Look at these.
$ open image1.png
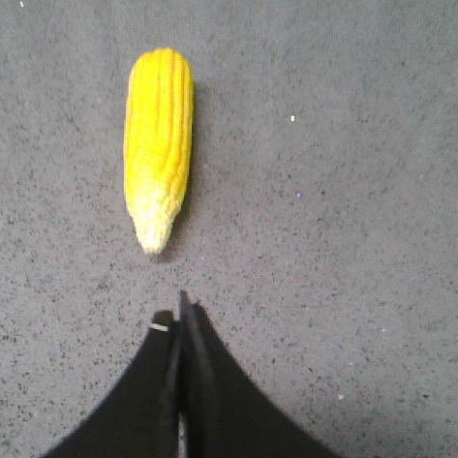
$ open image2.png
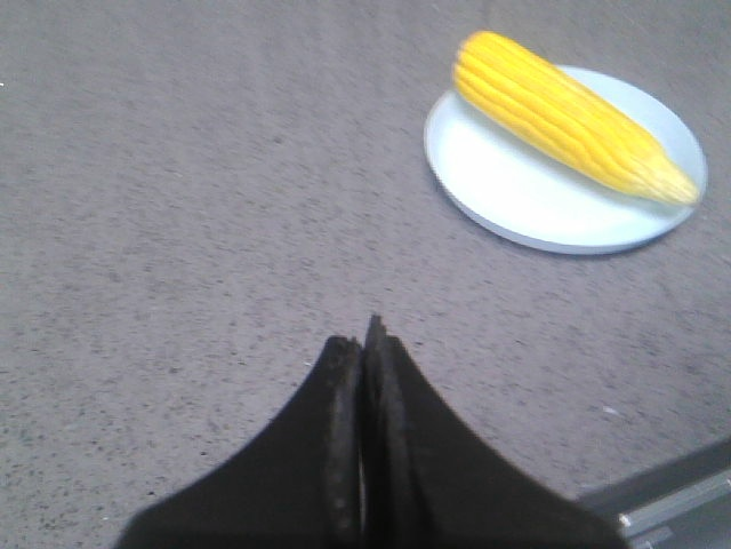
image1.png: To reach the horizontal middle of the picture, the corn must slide right.
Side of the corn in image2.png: right.
